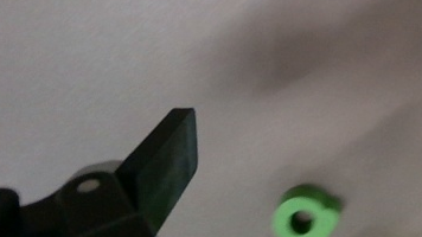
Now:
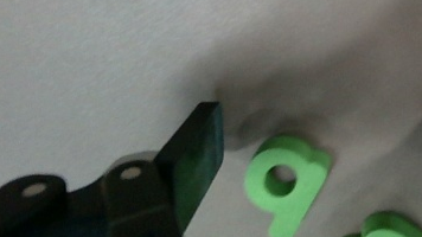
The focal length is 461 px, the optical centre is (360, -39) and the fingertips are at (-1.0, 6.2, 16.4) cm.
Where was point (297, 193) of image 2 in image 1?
[315, 232]
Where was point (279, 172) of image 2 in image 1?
[299, 215]
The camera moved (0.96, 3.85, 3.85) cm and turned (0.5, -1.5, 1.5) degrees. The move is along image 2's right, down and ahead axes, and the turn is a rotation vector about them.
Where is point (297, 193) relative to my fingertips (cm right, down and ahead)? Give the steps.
Same point in image 1: (315, 232)
Lens distortion: small
With the camera's turn undone = (315, 232) rotated by (-0.5, 1.5, -1.5) degrees = (334, 238)
Shift in y = 238 - 193 = 45 px
Pixels from centre = 238 - (-39) = 277 px
Depth = (focal length * move down - pixels from centre * move ahead) / shift = (461 * 3.85 - 277 * 3.85) / 45 = (1774.85 - 1066.45) / 45 = 708.4 / 45 = 15.7 cm
Right of the camera = (x - centre x) * depth / focal length = (297 - 360) * 15.7 / 461 = -2.1 cm
Down from the camera = (y - centre y) * depth / focal length = (193 - (-39)) * 15.7 / 461 = 7.9 cm
From the fingertips = (right, down, depth) - fingertips = (-2.1, 7.9, 15.7) - (-1.0, 6.2, 16.4) = (-1.1, 1.7, -0.7) cm
Between the fingers? maybe
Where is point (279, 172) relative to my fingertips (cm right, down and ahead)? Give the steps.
Same point in image 1: (299, 215)
Lens distortion: small
With the camera's turn undone = (299, 215) rotated by (-0.5, 1.5, -1.5) degrees = (318, 221)
Shift in y = 221 - 172 = 49 px
Pixels from centre = 221 - (-39) = 260 px
Depth = (focal length * move down - pixels from centre * move ahead) / shift = (461 * 3.85 - 260 * 3.85) / 49 = (1774.85 - 1001) / 49 = 773.85 / 49 = 15.8 cm
Right of the camera = (x - centre x) * depth / focal length = (279 - 360) * 15.8 / 461 = -2.8 cm
Down from the camera = (y - centre y) * depth / focal length = (172 - (-39)) * 15.8 / 461 = 7.2 cm
From the fingertips = (right, down, depth) - fingertips = (-2.8, 7.2, 15.8) - (-1.0, 6.2, 16.4) = (-1.8, 1.0, -0.6) cm
Between the fingers? yes
